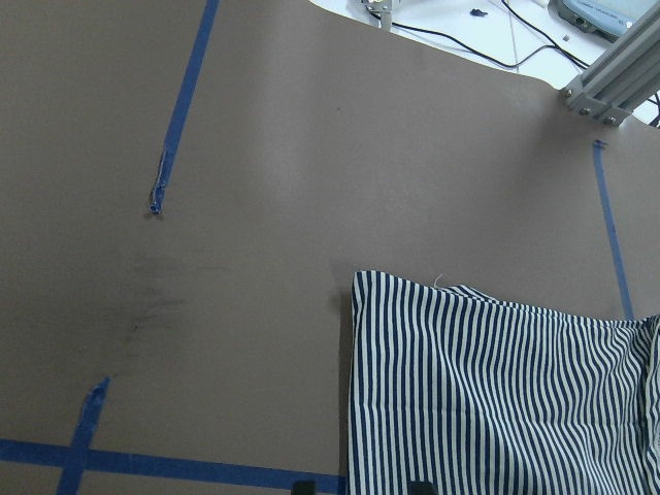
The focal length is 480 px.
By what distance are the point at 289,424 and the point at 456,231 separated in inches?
8.00

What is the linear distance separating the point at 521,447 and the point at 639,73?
1.187 feet

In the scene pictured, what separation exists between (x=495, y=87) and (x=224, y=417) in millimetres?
403

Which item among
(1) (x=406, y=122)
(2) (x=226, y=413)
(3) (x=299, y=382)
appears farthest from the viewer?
(1) (x=406, y=122)

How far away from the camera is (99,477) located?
248 mm

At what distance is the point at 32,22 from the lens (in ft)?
1.138

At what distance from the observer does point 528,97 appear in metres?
0.493

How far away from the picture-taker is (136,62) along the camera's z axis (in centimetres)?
36.1

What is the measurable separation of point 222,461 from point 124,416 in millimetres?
60

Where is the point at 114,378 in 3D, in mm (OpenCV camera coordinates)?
(-121, 72, 269)

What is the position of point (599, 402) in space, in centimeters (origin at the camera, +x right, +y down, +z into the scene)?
(20.4, 11.6, 36.3)

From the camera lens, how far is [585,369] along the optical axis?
0.369 meters

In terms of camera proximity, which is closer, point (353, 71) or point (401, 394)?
point (401, 394)

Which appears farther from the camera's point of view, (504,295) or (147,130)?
(504,295)

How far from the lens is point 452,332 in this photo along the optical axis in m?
0.347

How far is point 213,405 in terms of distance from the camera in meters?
0.280

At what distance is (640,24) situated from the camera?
1.394 ft

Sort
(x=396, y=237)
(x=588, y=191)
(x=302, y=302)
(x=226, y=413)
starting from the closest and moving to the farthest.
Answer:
(x=226, y=413) < (x=302, y=302) < (x=396, y=237) < (x=588, y=191)

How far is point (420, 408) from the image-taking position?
316 millimetres

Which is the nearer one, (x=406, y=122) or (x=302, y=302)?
(x=302, y=302)

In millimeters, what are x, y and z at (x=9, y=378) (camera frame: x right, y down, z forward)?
(-170, 68, 253)

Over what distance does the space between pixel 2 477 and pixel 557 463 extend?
33.3 centimetres

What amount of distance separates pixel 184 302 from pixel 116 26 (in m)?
0.229
